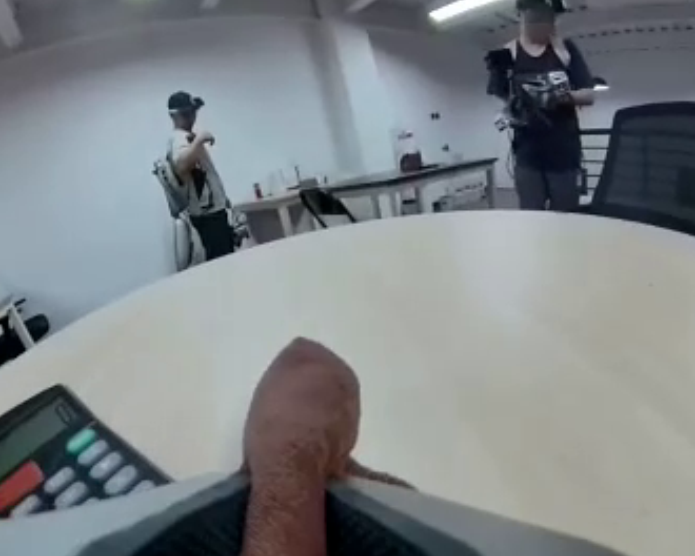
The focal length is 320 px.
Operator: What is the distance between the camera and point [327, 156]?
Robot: It's 3.637 meters away.
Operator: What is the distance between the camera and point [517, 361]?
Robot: It's 0.205 meters away.
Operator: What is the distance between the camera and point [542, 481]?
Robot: It's 0.123 meters away.
